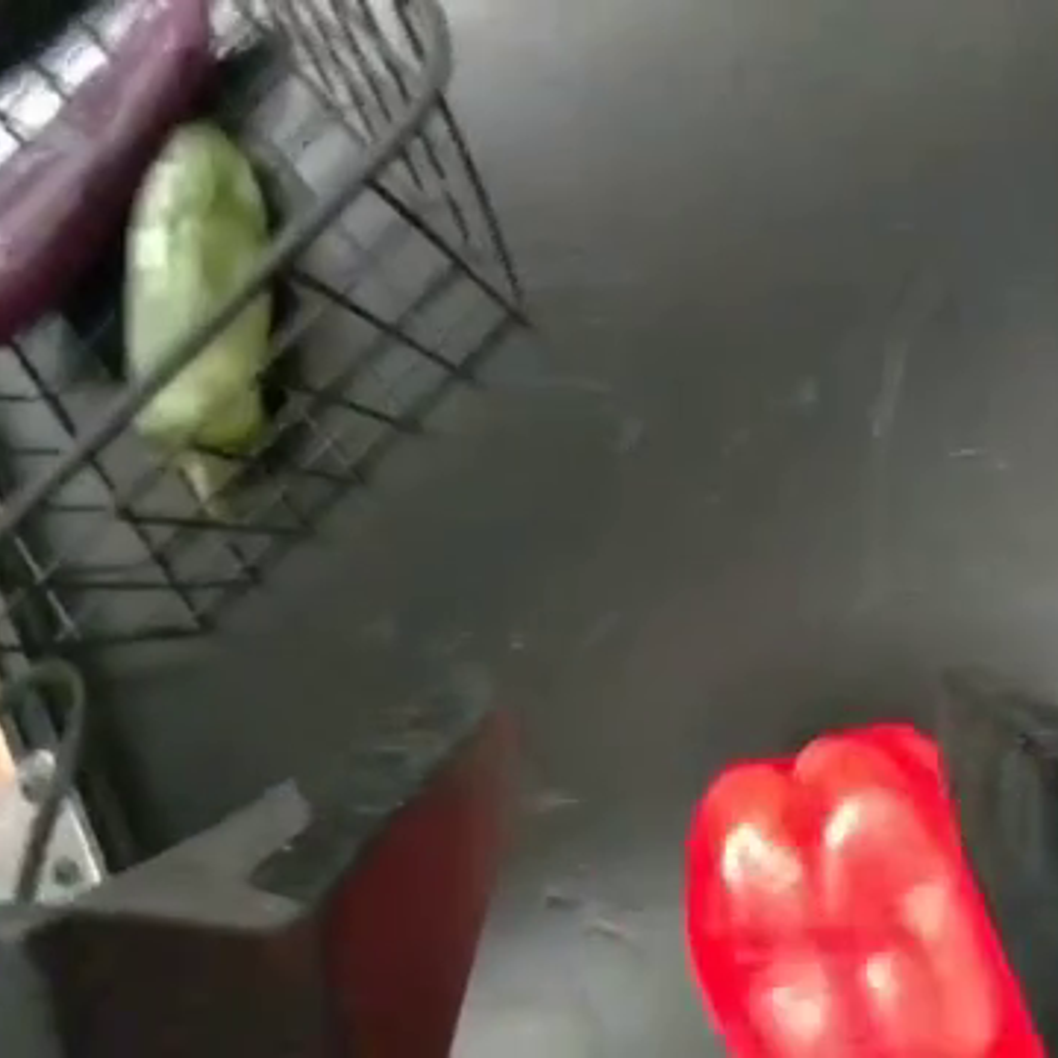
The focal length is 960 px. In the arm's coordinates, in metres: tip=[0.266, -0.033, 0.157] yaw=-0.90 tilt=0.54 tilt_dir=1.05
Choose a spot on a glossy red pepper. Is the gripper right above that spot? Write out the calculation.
Glossy red pepper: at (844, 921)
Where the gripper would land: (808, 689)
Offset right in the picture ~ 0.010 m
Offset up in the picture ~ -0.047 m
Picture right, in the arm's axes = (cos(yaw), sin(yaw)) = (cos(-0.90), sin(-0.90)) = (0.622, -0.783)
Picture up, in the arm's axes = (-sin(yaw), cos(yaw)) = (0.783, 0.622)
Move = offset right * picture right + offset up * picture up = 0.010 * (0.622, -0.783) + (-0.047) * (0.783, 0.622) = (-0.031, -0.037) m
New position = tip + move = (0.266, -0.033) + (-0.031, -0.037) = (0.235, -0.070) m
Distance to move = sqrt((-0.031)**2 + (-0.037)**2) = 0.048 m
Lined up (within 0.02 m)? 0.048 >= 0.02, so no
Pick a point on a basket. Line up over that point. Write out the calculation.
Basket: at (354, 354)
Where the gripper would land: (808, 689)
Offset right in the picture ~ -0.149 m
Offset up in the picture ~ 0.113 m
Picture right, in the arm's axes = (cos(yaw), sin(yaw)) = (cos(-0.90), sin(-0.90)) = (0.622, -0.783)
Picture up, in the arm's axes = (-sin(yaw), cos(yaw)) = (0.783, 0.622)
Move = offset right * picture right + offset up * picture up = -0.149 * (0.622, -0.783) + 0.113 * (0.783, 0.622) = (-0.004, 0.187) m
New position = tip + move = (0.266, -0.033) + (-0.004, 0.187) = (0.262, 0.154) m
Distance to move = sqrt((-0.004)**2 + 0.187**2) = 0.187 m
Lined up before the move (within 0.02 m)? 0.187 >= 0.02, so no
